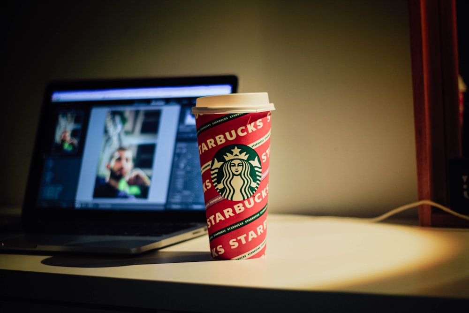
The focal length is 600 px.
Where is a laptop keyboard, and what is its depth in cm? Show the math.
Position in the image: (115, 229)
Opposite edges: (32, 229), (194, 225)
Size in the image = √((194 − 32)² + (229 − 225)²) = 162 px
Real size ≈ 22.2 cm
Depth = focal length × real size / size in the image = 600 × 22.2 / 162 = 82.2 cm
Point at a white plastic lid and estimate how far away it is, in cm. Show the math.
Position in the image: (233, 103)
Opposite edges: (192, 107), (273, 103)
Size in the image = √((273 − 192)² + (107 − 103)²) = 81 px
Real size ≈ 8.8 cm
Depth = focal length × real size / size in the image = 600 × 8.8 / 81 = 65.2 cm
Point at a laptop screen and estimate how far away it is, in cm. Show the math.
Position in the image: (122, 145)
Opposite edges: (32, 166), (235, 90)
Size in the image = √((235 − 32)² + (166 − 90)²) = 217 px
Real size ≈ 33.0 cm
Depth = focal length × real size / size in the image = 600 × 33.0 / 217 = 91.2 cm
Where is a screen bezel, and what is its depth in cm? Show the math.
Position in the image: (42, 138)
Opposite edges: (23, 213), (231, 74)
Size in the image = √((231 − 23)² + (213 − 74)²) = 250 px
Real size ≈ 38.5 cm
Depth = focal length × real size / size in the image = 600 × 38.5 / 250 = 92.4 cm
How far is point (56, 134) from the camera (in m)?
0.950
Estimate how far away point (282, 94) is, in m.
0.992
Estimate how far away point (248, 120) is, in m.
0.648
